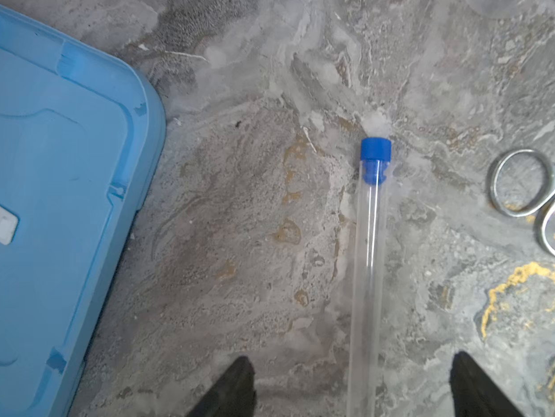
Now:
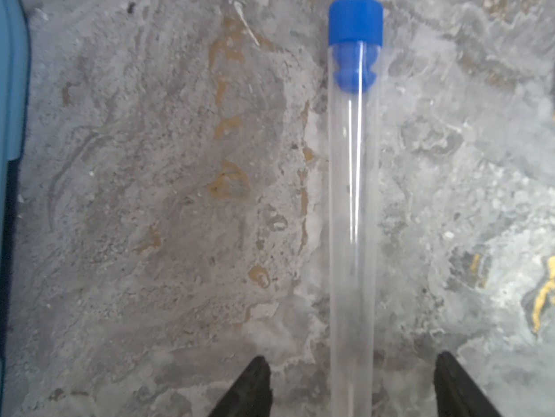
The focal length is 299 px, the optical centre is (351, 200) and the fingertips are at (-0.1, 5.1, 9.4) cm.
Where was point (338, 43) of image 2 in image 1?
[366, 160]
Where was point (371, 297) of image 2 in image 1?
[378, 314]
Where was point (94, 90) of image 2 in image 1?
[204, 169]
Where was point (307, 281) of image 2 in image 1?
[335, 301]
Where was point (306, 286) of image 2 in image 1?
[334, 305]
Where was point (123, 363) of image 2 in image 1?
[187, 365]
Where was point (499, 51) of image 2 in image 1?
[455, 167]
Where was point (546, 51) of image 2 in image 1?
[481, 169]
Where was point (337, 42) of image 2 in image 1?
[365, 159]
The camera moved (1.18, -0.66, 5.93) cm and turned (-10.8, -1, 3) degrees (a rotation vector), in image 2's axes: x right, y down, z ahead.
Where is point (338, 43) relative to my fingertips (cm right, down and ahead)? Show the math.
Match in image 1: (366, 160)
Lens distortion: small, but non-square pixels can throw off triangulation
Depth by eye ≈ 8.1 cm
Right of the camera ≈ -0.3 cm
Down from the camera ≈ -4.0 cm
Offset = (right, down, depth) - fingertips = (-0.3, -4.0, 8.1) - (-0.1, 5.1, 9.4) = (-0.2, -9.1, -1.3) cm
Would the fingertips close on that exact spot? no
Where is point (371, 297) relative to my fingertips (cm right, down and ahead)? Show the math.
Match in image 1: (378, 314)
Lens distortion: small, but non-square pixels can throw off triangulation
Depth by eye ≈ 10.2 cm
Right of the camera ≈ 0.7 cm
Down from the camera ≈ 3.1 cm
Offset = (right, down, depth) - fingertips = (0.7, 3.1, 10.2) - (-0.1, 5.1, 9.4) = (0.8, -2.0, 0.8) cm
Would the fingertips close on that exact spot? no
